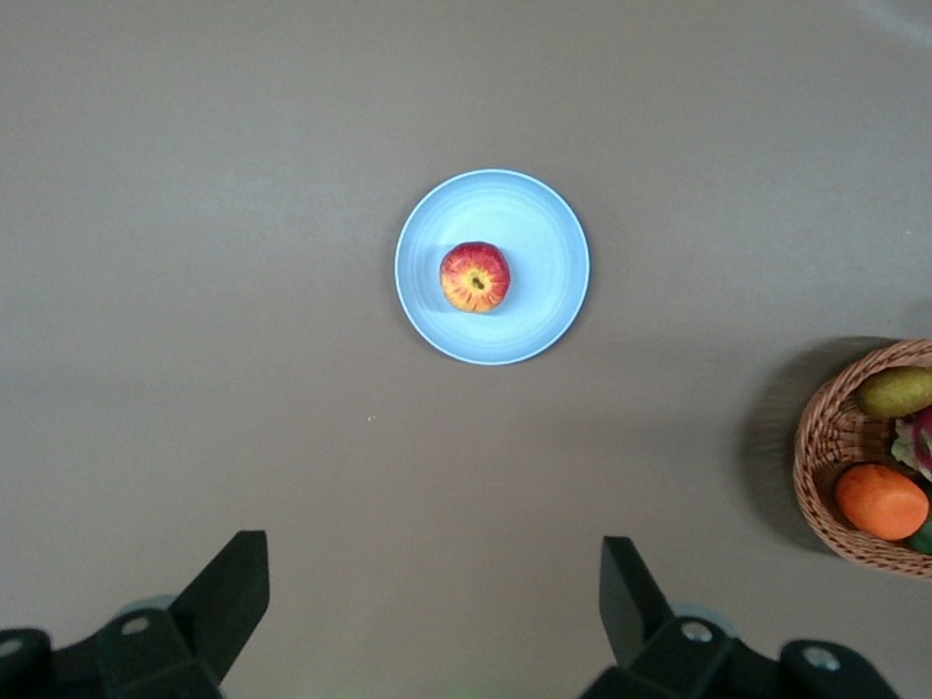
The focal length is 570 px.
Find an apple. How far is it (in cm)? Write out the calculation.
Location: (474, 268)
Endpoints: (440, 277), (510, 277)
Size in the image = 510 - 440 = 70 px
True size ~ 6.7 cm
Depth = focal length * true size / size in the image = 570 * 6.7 / 70 = 54.6 cm
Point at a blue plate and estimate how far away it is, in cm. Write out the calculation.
Location: (506, 210)
Endpoints: (423, 336), (561, 198)
Size in the image = sqrt((561 - 423)**2 + (336 - 198)**2) = 195 px
True size ~ 19.9 cm
Depth = focal length * true size / size in the image = 570 * 19.9 / 195 = 58.2 cm
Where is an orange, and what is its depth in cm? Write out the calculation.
Location: (875, 495)
Endpoints: (865, 531), (895, 471)
Size in the image = sqrt((895 - 865)**2 + (531 - 471)**2) = 67 px
True size ~ 6.7 cm
Depth = focal length * true size / size in the image = 570 * 6.7 / 67 = 57.0 cm
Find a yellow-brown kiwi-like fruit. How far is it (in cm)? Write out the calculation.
Location: (897, 392)
Endpoints: (894, 367), (894, 417)
Size in the image = 417 - 367 = 50 px
True size ~ 4.9 cm
Depth = focal length * true size / size in the image = 570 * 4.9 / 50 = 55.9 cm
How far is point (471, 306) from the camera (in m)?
0.546
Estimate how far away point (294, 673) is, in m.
0.684
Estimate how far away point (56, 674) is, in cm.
9.8
